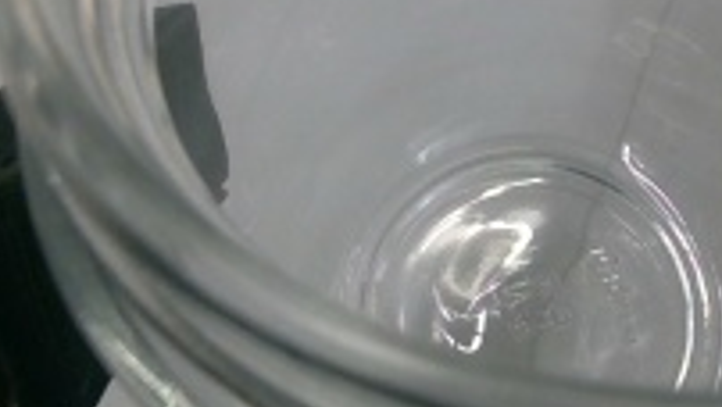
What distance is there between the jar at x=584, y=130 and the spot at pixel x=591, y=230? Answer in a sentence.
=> It's about 1.0 inches.
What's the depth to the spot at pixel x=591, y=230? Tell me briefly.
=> Roughly 6.6 inches.
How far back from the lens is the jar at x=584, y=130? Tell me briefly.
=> 6.9 inches, roughly.
